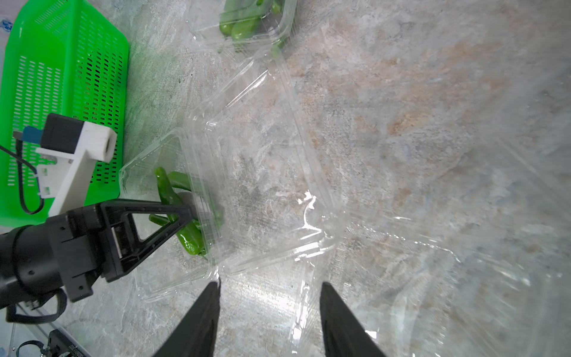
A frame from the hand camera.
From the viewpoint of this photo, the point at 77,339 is 394 mm away.
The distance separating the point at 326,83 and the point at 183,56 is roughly 245 mm.
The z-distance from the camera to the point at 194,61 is 317 mm.
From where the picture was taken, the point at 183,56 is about 328 mm away.
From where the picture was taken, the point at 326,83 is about 228 mm away.
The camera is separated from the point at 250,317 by 244 mm.
